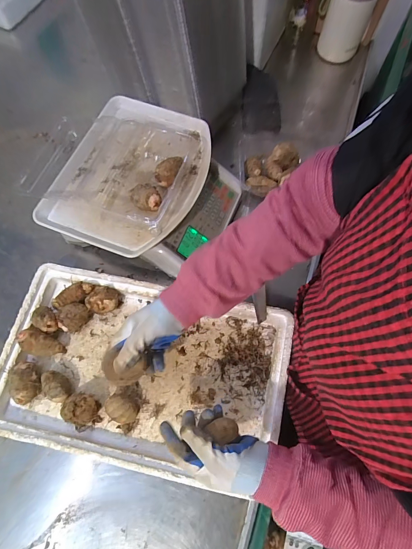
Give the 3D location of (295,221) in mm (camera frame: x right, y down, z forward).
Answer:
(109, -58, 378)

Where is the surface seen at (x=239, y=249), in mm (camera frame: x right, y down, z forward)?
(43, -26, 391)

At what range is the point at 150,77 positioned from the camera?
67.5 cm

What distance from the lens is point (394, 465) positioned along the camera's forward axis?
20.8cm

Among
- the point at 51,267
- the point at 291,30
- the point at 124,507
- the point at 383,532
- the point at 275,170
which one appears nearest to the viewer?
the point at 383,532

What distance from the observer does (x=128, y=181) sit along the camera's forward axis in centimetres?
53.9

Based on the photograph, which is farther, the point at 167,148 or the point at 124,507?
the point at 167,148

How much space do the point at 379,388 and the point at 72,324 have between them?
45.9cm

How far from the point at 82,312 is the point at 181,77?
1.536ft

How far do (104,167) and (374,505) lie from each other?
0.622 metres

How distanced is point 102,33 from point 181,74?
0.221 metres

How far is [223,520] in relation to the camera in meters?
0.390

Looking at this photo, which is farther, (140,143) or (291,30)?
(291,30)

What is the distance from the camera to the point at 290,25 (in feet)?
2.771

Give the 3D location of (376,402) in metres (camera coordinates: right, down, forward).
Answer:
(0.131, 0.101, 0.212)

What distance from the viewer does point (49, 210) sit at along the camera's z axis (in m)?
0.506

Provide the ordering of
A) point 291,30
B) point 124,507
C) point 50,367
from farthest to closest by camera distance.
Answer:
1. point 291,30
2. point 50,367
3. point 124,507

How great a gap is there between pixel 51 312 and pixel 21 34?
0.976 meters

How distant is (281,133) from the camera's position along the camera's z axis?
2.434 feet

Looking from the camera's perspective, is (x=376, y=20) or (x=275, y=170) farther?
(x=376, y=20)

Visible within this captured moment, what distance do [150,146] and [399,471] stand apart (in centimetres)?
58.9

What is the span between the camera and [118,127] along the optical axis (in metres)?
0.574

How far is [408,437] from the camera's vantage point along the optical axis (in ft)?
0.628
